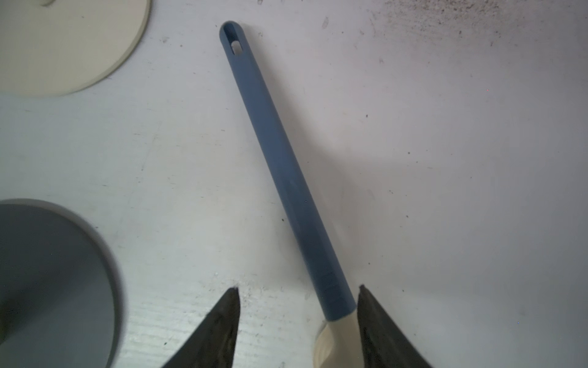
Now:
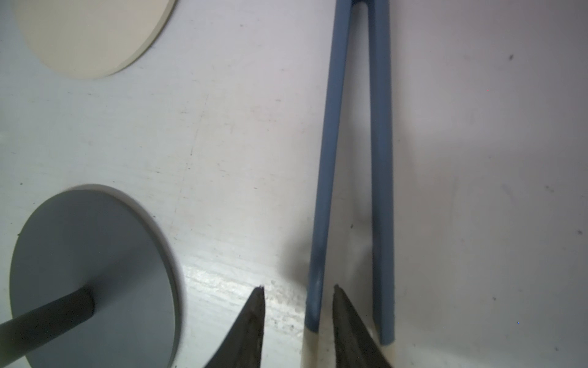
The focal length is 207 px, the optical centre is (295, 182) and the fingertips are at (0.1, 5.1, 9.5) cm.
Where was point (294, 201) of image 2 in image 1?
[235, 206]
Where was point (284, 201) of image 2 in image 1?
[227, 207]
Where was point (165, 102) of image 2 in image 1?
[119, 125]
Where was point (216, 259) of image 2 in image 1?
[162, 262]
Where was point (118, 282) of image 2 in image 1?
[45, 298]
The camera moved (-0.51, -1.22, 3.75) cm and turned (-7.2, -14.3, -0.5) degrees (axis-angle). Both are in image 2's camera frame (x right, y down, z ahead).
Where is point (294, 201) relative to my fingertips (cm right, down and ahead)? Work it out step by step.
Match in image 1: (235, 206)
Lens distortion: small
Without the rotation = (235, 206) rotated by (7.2, 14.3, 0.5) degrees = (288, 179)
Disparity in y = 179 - 201 = -22 px
Pixels from centre = 179 - 182 = -3 px
Depth = (focal length × move down - pixels from centre × move ahead) / disparity = (207 × (-1.22) - (-3) × 3.75) / (-22) = (-252.54 - (-11.25)) / (-22) = -241.29 / (-22) = 11.0 cm
Right of the camera = (x - centre x) × depth / focal length = (294 - 295) × 11.0 / 207 = -0.1 cm
Down from the camera = (y - centre y) × depth / focal length = (201 - 182) × 11.0 / 207 = 1.0 cm
Offset = (right, down, depth) - fingertips = (-0.1, 1.0, 11.0) - (0.1, 5.1, 9.5) = (-0.2, -4.1, 1.5) cm
Between the fingers? no
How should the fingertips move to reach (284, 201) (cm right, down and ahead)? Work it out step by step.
Match in image 1: (227, 207)
Lens distortion: small
Without the rotation = (227, 207) rotated by (7.2, 14.3, 0.5) degrees = (281, 180)
Disparity in y = 180 - 201 = -21 px
Pixels from centre = 180 - 182 = -2 px
Depth = (focal length × move down - pixels from centre × move ahead) / disparity = (207 × (-1.22) - (-2) × 3.75) / (-21) = (-252.54 - (-7.5)) / (-21) = -245.04 / (-21) = 11.7 cm
Right of the camera = (x - centre x) × depth / focal length = (284 - 295) × 11.7 / 207 = -0.6 cm
Down from the camera = (y - centre y) × depth / focal length = (201 - 182) × 11.7 / 207 = 1.1 cm
Offset = (right, down, depth) - fingertips = (-0.6, 1.1, 11.7) - (0.1, 5.1, 9.5) = (-0.7, -4.0, 2.2) cm
Between the fingers? no
